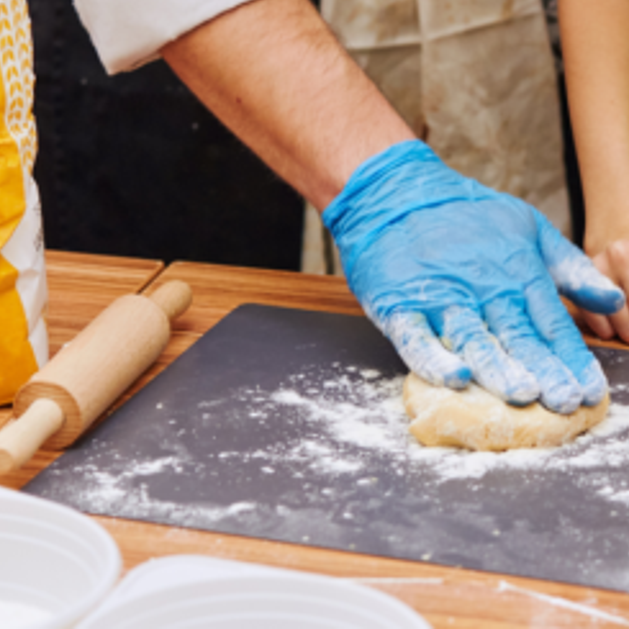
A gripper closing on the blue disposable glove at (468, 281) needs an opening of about 0.098 m.
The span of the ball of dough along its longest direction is 0.090 m.
